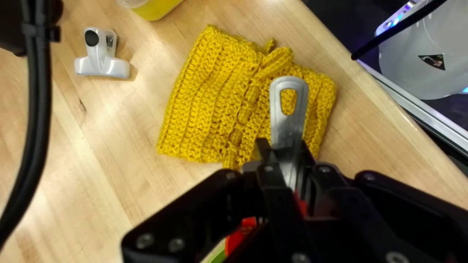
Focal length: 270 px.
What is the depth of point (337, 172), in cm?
12.5
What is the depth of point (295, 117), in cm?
15.5
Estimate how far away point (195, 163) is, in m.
0.355
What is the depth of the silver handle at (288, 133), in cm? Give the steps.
True span ≈ 1.9 cm
Edge pixels: (270, 133), (303, 133)
Apparent span = 303 − 270 = 33 px
Depth = focal length × true span / apparent span = 270 × 1.9 / 33 = 15.5 cm
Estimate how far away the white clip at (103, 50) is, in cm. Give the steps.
True span ≈ 6.5 cm
Edge pixels: (101, 75), (105, 29)
Apparent span = √((105 − 101)² + (75 − 29)²) = 46 px
Depth = focal length × true span / apparent span = 270 × 6.5 / 46 = 38.2 cm
